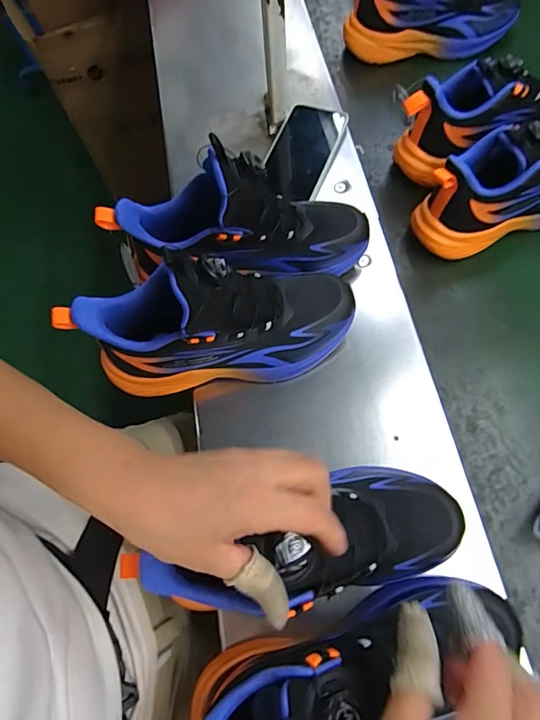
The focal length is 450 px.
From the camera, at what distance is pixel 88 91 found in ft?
3.646

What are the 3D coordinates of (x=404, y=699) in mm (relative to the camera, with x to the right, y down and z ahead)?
(68, 171, 225)

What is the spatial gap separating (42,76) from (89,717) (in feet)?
6.424

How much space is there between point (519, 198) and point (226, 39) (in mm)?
539

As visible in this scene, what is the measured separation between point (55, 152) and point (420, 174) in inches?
73.23

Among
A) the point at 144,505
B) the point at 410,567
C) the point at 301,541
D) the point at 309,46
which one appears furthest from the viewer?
the point at 309,46

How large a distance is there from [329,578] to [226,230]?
0.287 meters

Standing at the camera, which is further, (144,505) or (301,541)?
(301,541)

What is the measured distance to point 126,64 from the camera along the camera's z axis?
106.5 centimetres

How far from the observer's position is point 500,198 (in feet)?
1.461

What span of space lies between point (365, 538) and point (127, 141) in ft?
4.184

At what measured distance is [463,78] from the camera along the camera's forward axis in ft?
1.597

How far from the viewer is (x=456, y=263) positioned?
51.7 centimetres

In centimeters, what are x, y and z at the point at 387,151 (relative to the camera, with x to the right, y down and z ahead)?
(15.2, -26.9, 57.9)

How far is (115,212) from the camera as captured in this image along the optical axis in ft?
1.317

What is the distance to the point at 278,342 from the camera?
1.347 ft

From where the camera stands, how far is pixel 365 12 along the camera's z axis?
607mm

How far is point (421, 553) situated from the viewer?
0.336 meters

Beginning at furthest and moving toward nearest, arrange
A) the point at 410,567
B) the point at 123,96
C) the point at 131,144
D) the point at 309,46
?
the point at 131,144, the point at 123,96, the point at 309,46, the point at 410,567

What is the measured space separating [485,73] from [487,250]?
18.2 cm

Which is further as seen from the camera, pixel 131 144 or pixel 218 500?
pixel 131 144

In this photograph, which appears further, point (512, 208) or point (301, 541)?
point (512, 208)

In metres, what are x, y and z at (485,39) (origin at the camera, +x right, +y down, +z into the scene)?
(0.299, -0.446, 0.622)
